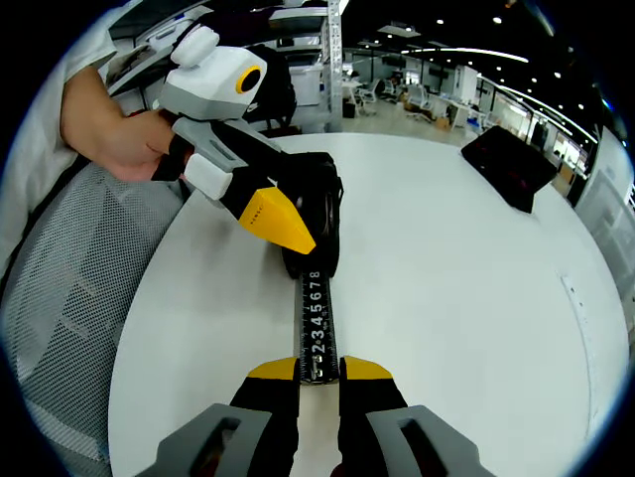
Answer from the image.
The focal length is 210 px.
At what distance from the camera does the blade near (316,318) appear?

about 0.126 m

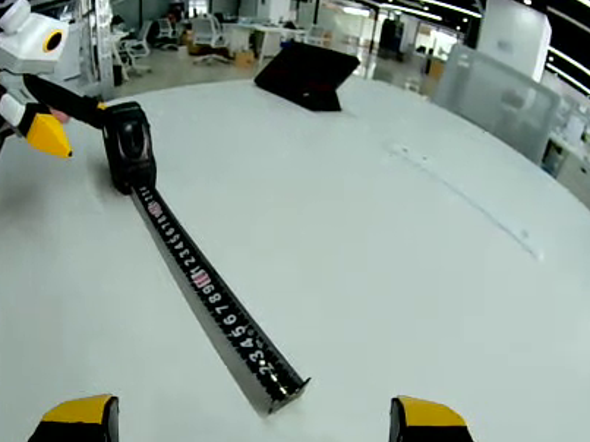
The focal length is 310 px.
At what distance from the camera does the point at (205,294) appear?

about 0.196 m

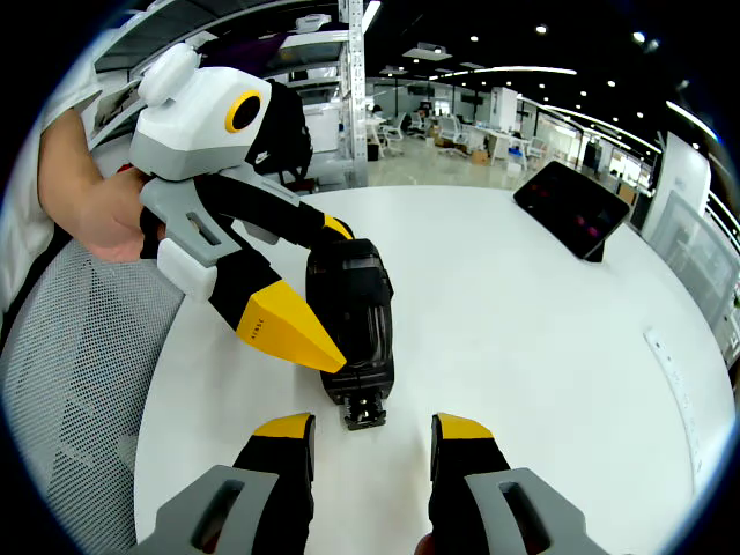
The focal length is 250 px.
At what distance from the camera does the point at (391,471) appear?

about 0.121 m

